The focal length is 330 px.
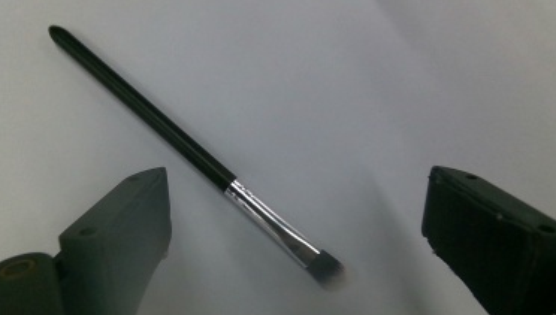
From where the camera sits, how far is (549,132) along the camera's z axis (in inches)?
5.27

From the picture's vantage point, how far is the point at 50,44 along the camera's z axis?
0.136 m

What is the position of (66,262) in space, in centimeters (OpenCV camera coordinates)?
(-4.1, 2.0, 6.1)

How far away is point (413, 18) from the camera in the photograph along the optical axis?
0.471 ft

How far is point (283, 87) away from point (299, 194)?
0.147 ft

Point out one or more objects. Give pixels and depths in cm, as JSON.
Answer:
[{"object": "brush", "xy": [177, 142], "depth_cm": 12.3}]

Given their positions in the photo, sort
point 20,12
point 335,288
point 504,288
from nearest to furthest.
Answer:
point 504,288 < point 335,288 < point 20,12

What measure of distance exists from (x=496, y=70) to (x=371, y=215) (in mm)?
83

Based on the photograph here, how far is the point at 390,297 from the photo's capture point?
0.386ft

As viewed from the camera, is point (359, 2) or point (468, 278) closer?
point (468, 278)

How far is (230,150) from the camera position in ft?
0.421

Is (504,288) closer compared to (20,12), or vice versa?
(504,288)

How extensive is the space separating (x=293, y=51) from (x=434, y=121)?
65mm

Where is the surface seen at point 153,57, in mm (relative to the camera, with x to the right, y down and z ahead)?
(-53, -42, 136)

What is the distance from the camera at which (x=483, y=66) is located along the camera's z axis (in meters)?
0.140

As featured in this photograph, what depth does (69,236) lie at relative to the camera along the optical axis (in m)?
0.060

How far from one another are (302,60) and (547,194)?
110mm

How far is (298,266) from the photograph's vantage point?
0.120 metres
